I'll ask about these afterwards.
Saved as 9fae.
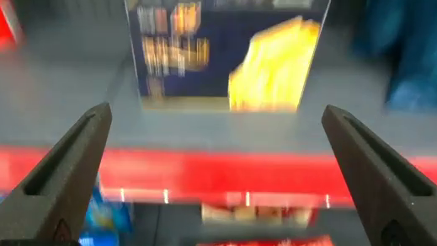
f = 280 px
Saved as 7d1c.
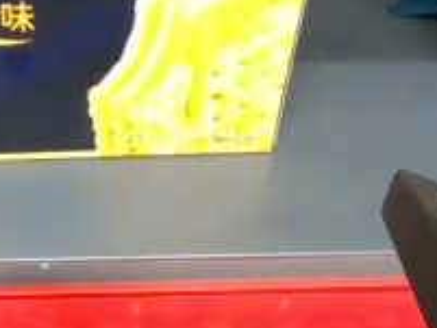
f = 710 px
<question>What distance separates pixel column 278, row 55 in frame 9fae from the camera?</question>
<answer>0.241 m</answer>
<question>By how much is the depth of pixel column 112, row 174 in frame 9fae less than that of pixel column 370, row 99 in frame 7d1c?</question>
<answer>0.097 m</answer>
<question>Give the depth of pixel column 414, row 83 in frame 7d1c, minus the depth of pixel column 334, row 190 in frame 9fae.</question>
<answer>0.107 m</answer>
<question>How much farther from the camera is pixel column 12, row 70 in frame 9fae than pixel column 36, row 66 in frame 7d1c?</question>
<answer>0.072 m</answer>
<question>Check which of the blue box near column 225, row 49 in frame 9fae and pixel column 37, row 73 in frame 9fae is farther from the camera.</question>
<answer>pixel column 37, row 73 in frame 9fae</answer>
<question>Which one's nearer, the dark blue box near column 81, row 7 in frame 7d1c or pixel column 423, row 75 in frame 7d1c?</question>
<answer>the dark blue box near column 81, row 7 in frame 7d1c</answer>
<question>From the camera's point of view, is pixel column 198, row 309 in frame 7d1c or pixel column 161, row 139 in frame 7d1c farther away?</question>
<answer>pixel column 161, row 139 in frame 7d1c</answer>
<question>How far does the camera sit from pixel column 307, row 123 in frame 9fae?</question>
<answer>0.258 m</answer>
